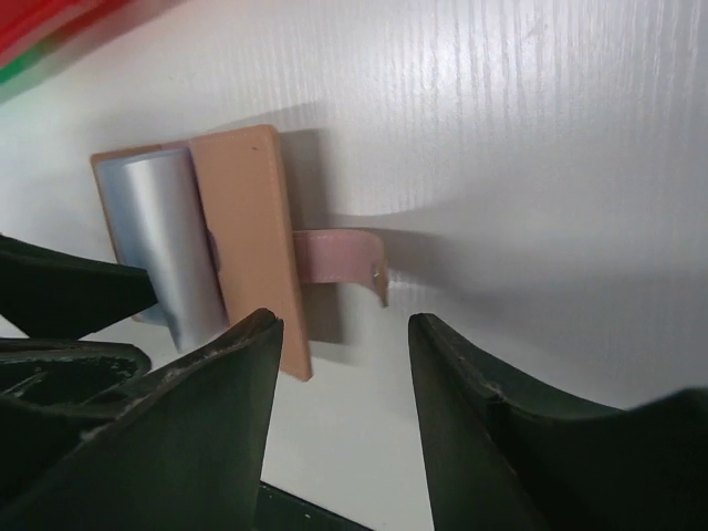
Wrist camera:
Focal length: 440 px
Is the spot at pixel [659, 20] farther from the camera than the spot at pixel [207, 178], or is it the other way around? Tell me briefly.
Farther: the spot at pixel [207, 178]
between the spot at pixel [460, 329] and the spot at pixel [585, 194] which is further from camera
Tell me briefly.
The spot at pixel [460, 329] is the farther one.
depth of the spot at pixel [371, 179]
[centimeters] Tell me briefly.
16.9 centimetres or so.
So how far away from us is the spot at pixel [406, 339] in this picture, in centimeters? Tell me briefly.
Depth: 18.4 centimetres.
At what distance from the camera does the spot at pixel [653, 254] appear, in centimeters? Tell me briefly.
13.1 centimetres, roughly.
